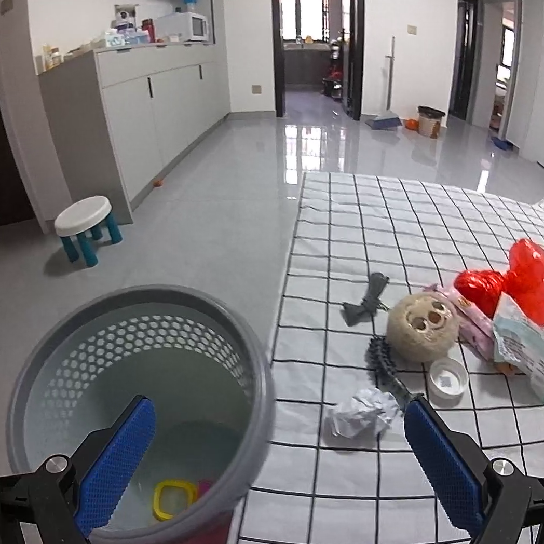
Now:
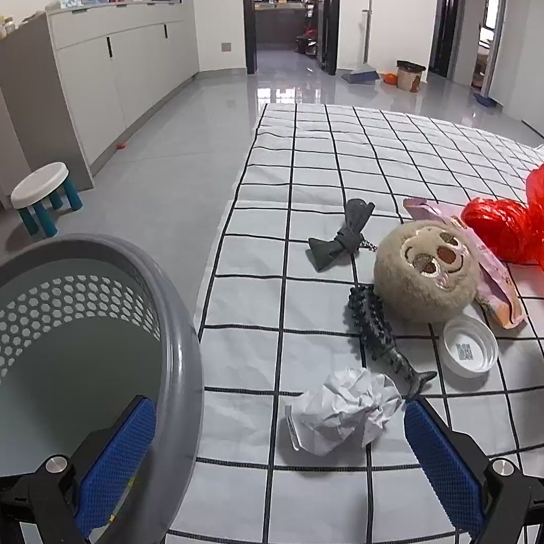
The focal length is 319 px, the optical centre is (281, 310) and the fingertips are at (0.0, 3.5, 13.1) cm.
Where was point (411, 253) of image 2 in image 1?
[411, 316]
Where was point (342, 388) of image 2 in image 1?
[363, 399]
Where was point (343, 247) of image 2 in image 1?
[366, 310]
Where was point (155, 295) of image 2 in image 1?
[244, 338]
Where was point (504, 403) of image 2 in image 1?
[472, 416]
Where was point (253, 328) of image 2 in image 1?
[306, 362]
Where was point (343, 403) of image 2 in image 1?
[364, 407]
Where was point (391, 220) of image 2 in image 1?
[401, 288]
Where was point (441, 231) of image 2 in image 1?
[433, 300]
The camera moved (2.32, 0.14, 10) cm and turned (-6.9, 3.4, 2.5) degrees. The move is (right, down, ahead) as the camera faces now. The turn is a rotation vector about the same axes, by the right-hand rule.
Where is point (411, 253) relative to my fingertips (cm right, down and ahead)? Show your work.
Match in image 1: (411, 316)
Lens distortion: too large to triangulate
Depth by eye: about 16.9 cm
Right of the camera: about 7.5 cm
Down from the camera: about -3.3 cm
Offset = (right, down, depth) - fingertips = (7.5, -3.3, 16.9) - (0.0, 3.5, 13.1) = (7.5, -6.8, 3.8) cm
Is that point where the fingertips would close? no
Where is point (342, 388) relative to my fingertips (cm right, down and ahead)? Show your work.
Match in image 1: (363, 399)
Lens distortion: too large to triangulate
Depth by eye: about 13.7 cm
Right of the camera: about 2.7 cm
Down from the camera: about 3.5 cm
Offset = (right, down, depth) - fingertips = (2.7, 3.5, 13.7) - (0.0, 3.5, 13.1) = (2.7, 0.0, 0.6) cm
Is that point where the fingertips would close? maybe
